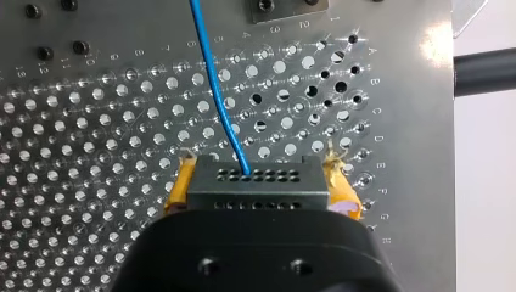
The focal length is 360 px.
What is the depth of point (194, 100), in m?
0.273
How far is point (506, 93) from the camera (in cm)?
27.8
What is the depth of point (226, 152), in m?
0.281
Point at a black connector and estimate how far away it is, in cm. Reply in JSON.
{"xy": [256, 194], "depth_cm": 11.0}
